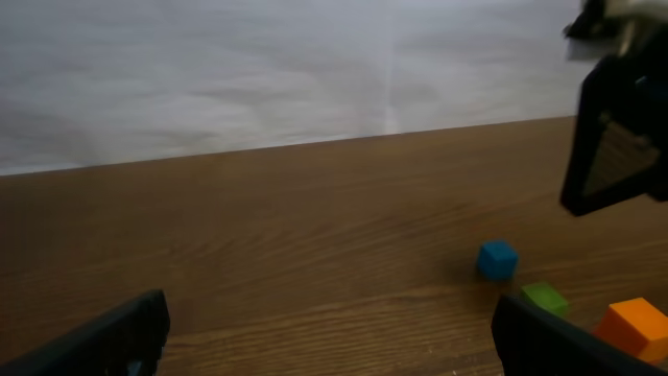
left or right of the gripper, the blue cube near (497, 257)?
Answer:
Right
What two moves in the plane at right angles to the fingers would put the TCP in line with the orange cube near (631, 328)? I need it in metres.
Answer:
0.191 metres right, 0.103 metres down
What's the horizontal offset of the green cube near (539, 292) from the tool tip in this view? I need it in metres.
Answer:
0.174 metres right
Tell me how much farther the gripper must advance to line up with the green cube near (539, 292). I need it in metres.
Answer:
~0.161 metres
Would moving the gripper 0.3 metres in its pointing direction leave it still before the blue cube near (497, 257)? True or false?
Answer:
False
